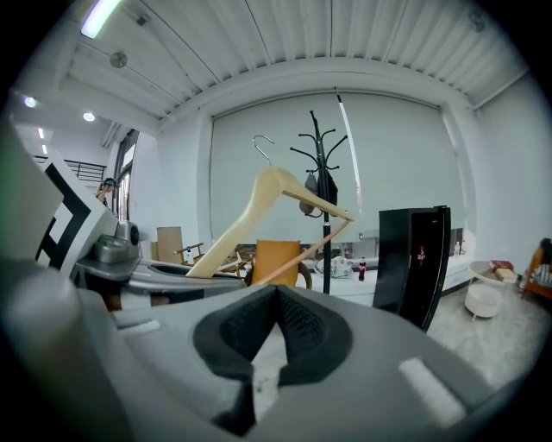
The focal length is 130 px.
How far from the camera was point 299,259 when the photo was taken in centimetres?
18.8

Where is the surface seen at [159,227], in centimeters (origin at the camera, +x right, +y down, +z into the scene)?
(-184.4, 10.9, 164.2)

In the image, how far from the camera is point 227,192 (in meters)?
1.54

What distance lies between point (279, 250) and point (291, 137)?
4.038 ft

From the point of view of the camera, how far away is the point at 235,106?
4.815 feet

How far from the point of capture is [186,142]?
1454mm

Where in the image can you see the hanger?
(259, 202)

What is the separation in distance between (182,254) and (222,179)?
100.8 cm

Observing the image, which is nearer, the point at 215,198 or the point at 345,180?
the point at 345,180

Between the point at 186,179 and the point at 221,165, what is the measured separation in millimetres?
489

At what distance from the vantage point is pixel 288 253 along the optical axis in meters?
1.08

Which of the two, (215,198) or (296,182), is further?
(215,198)

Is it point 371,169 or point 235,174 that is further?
point 235,174

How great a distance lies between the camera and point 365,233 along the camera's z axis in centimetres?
115.9

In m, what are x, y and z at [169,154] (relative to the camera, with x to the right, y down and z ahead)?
(-1.685, -1.040, 1.562)

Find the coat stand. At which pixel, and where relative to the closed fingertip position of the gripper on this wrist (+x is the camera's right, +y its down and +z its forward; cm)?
(323, 173), offset (31.1, -36.3, 70.6)

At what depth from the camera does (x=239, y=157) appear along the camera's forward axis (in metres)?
1.50

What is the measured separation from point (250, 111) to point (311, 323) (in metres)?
2.10

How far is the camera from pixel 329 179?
2.688ft
